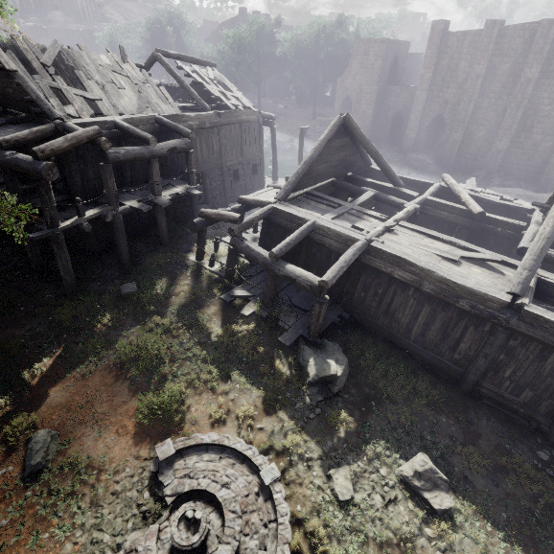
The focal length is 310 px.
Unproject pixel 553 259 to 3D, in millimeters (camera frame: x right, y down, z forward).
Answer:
(9979, -652, 10935)

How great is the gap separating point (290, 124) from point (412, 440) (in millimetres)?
45596

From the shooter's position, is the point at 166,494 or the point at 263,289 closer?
the point at 166,494

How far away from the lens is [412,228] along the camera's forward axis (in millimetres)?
11956

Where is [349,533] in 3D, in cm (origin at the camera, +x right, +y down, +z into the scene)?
(166, 585, 713)

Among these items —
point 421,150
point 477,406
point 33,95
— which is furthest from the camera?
point 421,150

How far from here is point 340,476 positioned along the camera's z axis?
797 cm

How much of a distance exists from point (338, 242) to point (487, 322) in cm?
534

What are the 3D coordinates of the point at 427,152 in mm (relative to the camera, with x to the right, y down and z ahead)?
(17542, -14467, 35117)

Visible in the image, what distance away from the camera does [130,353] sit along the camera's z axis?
34.8 ft

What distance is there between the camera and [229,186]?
22.1 metres

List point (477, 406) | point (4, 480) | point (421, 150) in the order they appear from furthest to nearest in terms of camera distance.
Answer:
point (421, 150)
point (477, 406)
point (4, 480)

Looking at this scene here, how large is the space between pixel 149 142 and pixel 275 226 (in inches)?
262

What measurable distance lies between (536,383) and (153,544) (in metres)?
10.5

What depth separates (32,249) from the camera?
13.1 metres

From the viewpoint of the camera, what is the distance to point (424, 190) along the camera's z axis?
17.1 m

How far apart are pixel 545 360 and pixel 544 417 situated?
1984 millimetres

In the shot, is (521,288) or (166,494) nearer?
(166,494)

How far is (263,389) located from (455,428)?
5943 mm

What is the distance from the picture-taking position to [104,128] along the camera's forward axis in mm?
13751

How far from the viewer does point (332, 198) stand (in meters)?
14.1

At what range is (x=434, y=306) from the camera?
1004cm

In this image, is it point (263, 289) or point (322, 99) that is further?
point (322, 99)
